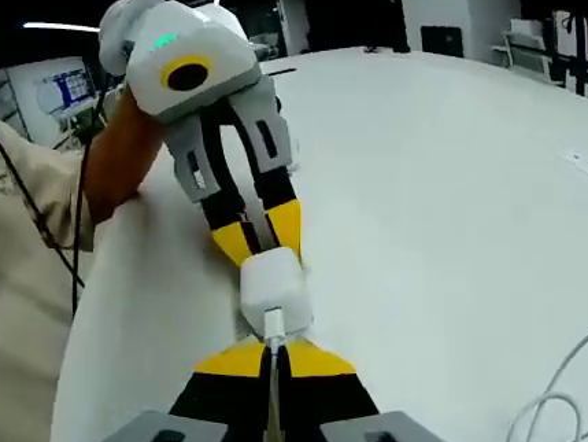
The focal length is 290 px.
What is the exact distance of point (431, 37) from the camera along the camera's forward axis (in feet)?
7.053

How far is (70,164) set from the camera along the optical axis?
0.319m

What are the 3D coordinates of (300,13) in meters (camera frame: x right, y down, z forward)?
(0.183, -3.526, 4.034)

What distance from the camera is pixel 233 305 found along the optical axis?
0.184 meters

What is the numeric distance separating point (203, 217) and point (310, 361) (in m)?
0.212

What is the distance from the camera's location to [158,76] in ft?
0.414

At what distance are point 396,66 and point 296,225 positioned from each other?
3.041ft

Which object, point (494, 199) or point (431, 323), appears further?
point (494, 199)

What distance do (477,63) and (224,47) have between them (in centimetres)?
122.7

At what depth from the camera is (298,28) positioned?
417.6 cm

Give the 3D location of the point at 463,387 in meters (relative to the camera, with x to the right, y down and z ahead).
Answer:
(0.089, 0.087, 0.114)

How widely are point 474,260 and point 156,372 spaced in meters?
0.223

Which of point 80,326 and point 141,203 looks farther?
point 141,203

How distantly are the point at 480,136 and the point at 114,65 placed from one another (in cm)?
42.4

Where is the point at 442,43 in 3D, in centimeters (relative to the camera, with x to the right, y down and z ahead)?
(143.1, -162.0, 208.8)

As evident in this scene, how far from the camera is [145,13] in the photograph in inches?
4.59

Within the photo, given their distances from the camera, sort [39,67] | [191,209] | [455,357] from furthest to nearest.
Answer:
[39,67] → [191,209] → [455,357]

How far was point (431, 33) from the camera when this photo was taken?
2.125 metres

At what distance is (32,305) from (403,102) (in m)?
0.640

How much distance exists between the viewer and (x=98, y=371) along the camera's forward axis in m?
0.142

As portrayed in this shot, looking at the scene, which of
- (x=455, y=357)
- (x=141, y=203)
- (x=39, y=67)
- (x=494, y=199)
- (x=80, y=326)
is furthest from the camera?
(x=39, y=67)

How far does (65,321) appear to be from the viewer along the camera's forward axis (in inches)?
8.84

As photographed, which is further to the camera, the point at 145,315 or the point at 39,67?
the point at 39,67
